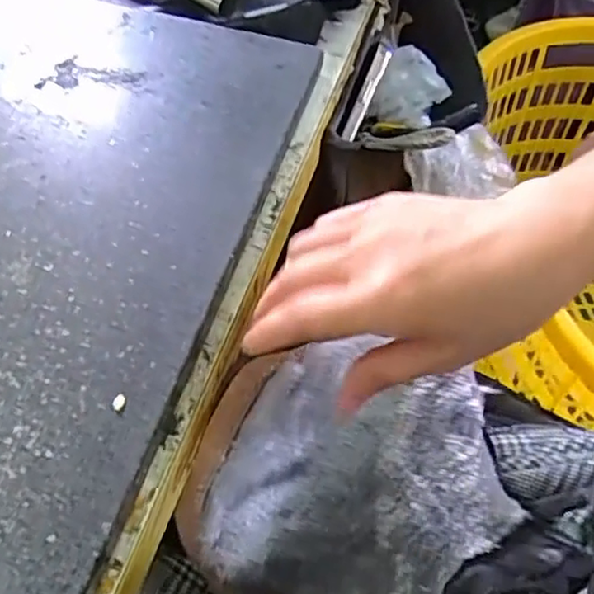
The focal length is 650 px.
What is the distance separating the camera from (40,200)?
331 mm

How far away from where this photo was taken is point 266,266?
36.1 cm

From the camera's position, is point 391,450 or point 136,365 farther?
point 391,450

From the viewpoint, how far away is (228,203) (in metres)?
0.341

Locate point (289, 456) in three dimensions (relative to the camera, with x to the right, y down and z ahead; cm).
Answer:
(-0.6, 8.5, 36.0)

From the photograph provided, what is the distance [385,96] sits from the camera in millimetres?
546

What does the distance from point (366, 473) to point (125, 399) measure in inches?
6.03

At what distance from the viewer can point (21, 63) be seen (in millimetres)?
390

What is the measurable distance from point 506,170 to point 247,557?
0.333 metres

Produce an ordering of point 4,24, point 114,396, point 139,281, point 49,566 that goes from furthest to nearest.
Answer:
point 4,24 → point 139,281 → point 114,396 → point 49,566

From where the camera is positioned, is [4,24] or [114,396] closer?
[114,396]

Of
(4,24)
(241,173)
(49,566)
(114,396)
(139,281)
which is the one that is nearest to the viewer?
(49,566)

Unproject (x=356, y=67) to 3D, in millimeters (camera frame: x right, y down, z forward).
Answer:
(42, -168, 462)

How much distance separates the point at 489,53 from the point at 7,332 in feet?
2.342

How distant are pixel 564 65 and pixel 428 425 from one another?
2.315ft

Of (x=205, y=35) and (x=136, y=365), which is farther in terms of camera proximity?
(x=205, y=35)

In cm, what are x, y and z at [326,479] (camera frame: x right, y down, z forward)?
(1.5, 10.0, 37.2)

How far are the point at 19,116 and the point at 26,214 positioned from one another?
0.078 meters

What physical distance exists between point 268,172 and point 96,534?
0.654 feet

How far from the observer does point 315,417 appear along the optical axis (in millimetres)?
365

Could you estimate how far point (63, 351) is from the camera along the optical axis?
28.7 cm

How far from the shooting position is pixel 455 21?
0.560 meters

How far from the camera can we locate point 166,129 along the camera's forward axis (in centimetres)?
36.8
